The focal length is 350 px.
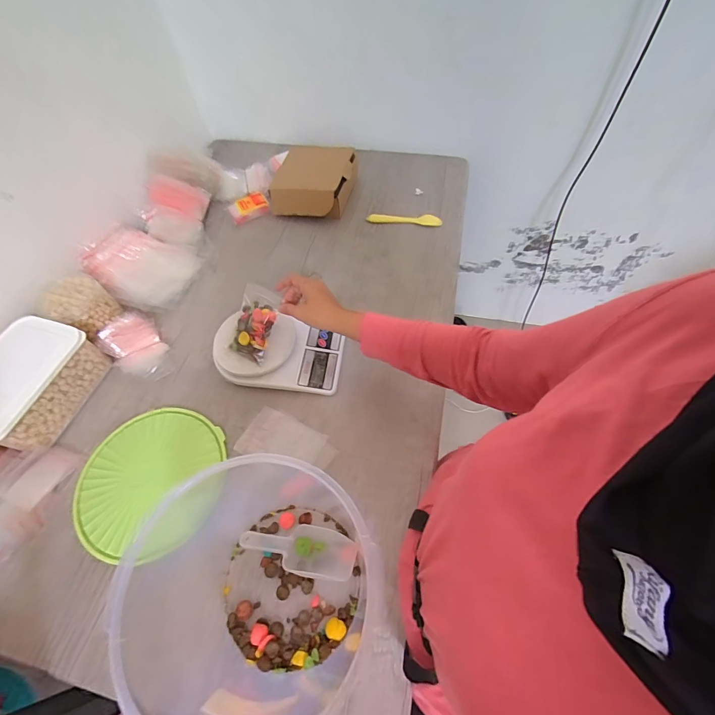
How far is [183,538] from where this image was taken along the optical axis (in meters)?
0.442

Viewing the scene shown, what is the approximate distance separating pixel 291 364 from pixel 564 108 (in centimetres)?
79.1

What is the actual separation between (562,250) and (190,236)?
1040 mm

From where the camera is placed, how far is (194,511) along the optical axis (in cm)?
45.3

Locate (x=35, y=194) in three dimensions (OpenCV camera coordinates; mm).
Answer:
(-579, -293, 633)

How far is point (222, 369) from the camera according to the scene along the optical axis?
0.564 meters

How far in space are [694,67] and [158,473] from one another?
1.173m

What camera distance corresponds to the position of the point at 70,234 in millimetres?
669

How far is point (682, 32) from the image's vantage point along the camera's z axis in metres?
0.602

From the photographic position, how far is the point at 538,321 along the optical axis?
4.464 feet

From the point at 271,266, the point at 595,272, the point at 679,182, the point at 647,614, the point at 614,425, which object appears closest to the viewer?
the point at 647,614

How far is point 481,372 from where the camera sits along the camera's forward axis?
14.86 inches

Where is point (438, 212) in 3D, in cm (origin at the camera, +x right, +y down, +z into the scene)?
(18.1, -32.5, 78.8)

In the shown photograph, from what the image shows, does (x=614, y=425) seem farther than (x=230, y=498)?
No

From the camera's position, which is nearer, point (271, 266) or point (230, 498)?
point (230, 498)

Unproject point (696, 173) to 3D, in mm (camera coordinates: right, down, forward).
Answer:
(810, -439, 842)

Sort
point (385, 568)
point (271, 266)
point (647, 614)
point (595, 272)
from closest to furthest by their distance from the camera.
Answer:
point (647, 614), point (385, 568), point (271, 266), point (595, 272)

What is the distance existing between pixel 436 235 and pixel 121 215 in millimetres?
663

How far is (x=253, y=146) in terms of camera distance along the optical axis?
97.1 centimetres

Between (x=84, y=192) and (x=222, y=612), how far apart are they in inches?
30.20

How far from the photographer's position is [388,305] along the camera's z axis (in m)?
0.696

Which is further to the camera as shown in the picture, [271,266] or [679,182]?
[679,182]

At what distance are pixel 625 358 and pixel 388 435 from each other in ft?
1.134
